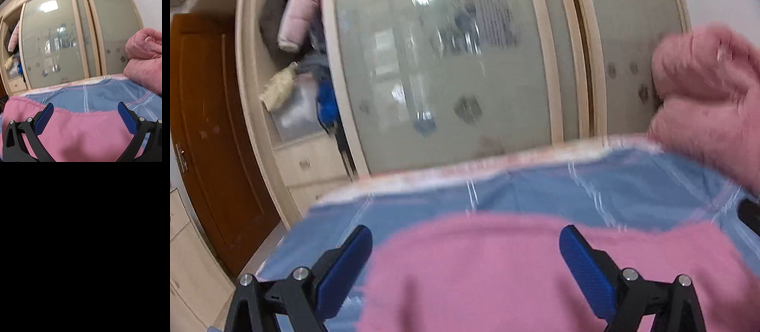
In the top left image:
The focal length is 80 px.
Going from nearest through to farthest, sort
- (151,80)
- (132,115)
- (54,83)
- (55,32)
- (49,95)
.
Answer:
(132,115) < (151,80) < (49,95) < (55,32) < (54,83)

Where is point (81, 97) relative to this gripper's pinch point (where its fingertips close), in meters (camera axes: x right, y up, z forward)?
(-0.009, -0.075, 0.383)

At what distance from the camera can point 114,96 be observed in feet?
1.48

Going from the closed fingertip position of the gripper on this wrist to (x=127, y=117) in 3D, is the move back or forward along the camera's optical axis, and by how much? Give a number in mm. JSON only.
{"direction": "back", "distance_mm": 56}

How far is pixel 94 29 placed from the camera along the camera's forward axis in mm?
749

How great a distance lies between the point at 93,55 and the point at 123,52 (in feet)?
1.33

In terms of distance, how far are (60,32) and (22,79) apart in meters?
0.83

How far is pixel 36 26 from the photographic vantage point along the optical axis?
0.64 metres

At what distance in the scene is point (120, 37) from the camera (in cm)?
76.4

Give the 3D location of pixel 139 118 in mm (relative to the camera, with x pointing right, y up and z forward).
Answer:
(64, -42, 59)

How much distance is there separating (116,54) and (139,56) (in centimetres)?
37.8

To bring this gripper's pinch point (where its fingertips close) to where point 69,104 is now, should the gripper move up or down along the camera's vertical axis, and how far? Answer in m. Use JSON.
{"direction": "down", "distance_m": 0.107}

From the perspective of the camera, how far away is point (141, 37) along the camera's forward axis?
1.172 ft

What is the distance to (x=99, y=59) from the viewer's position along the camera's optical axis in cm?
86.8

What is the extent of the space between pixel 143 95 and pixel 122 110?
0.41 meters

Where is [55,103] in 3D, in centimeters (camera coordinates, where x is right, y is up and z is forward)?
(-17.3, -15.0, 47.9)

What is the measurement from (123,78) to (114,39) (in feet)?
1.65

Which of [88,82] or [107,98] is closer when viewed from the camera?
[107,98]

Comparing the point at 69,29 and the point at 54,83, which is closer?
the point at 69,29

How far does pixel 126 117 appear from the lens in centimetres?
7.6

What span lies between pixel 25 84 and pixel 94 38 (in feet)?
3.59

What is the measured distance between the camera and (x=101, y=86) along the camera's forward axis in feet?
2.02

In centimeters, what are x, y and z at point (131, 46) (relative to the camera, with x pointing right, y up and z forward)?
(42.9, 29.4, 50.5)

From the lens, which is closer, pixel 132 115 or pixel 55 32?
pixel 132 115

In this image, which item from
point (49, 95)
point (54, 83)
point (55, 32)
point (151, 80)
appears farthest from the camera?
point (54, 83)

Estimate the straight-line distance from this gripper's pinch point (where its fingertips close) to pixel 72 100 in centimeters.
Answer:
38.0

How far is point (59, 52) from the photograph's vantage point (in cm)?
78.2
